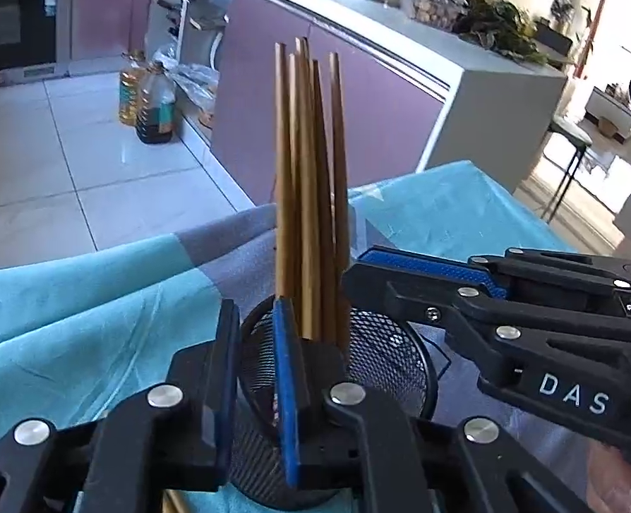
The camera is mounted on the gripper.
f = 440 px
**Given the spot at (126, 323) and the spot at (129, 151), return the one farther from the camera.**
the spot at (129, 151)

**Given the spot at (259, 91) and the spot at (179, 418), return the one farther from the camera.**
the spot at (259, 91)

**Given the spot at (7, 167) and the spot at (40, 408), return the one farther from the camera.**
the spot at (7, 167)

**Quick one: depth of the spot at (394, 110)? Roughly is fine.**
approximately 80 cm

